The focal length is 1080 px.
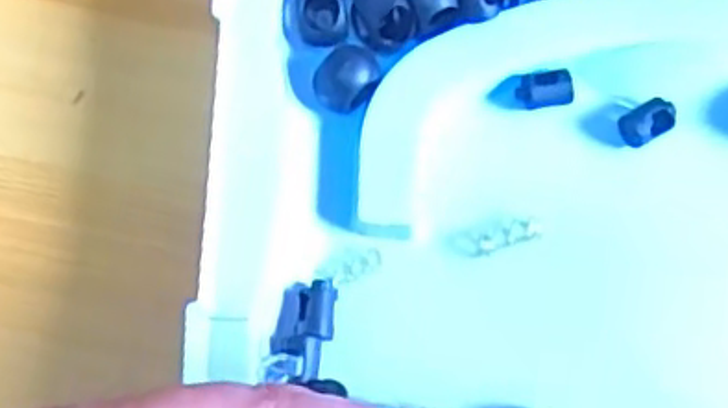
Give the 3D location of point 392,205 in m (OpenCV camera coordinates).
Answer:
(0.007, 0.000, 0.279)

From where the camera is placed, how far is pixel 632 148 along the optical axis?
292 millimetres

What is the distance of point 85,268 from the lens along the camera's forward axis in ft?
0.92

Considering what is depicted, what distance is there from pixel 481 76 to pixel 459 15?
1.8cm

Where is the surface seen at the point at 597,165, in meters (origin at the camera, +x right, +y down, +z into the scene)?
(0.063, -0.010, 0.291)

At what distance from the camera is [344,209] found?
0.29 metres

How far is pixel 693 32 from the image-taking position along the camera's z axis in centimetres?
29.9

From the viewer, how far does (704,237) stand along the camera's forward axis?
289 mm

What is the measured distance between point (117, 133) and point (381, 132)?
2.84 inches

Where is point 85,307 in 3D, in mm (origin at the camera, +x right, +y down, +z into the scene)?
(-71, 26, 275)

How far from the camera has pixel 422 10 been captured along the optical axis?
290 mm

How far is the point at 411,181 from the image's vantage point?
0.28 meters

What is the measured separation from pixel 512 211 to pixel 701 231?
0.05 meters

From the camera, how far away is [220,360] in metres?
0.26

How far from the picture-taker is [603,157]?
0.29 m

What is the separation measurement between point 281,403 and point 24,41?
174 millimetres

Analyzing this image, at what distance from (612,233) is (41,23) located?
16.9cm

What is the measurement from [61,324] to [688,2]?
0.19 m
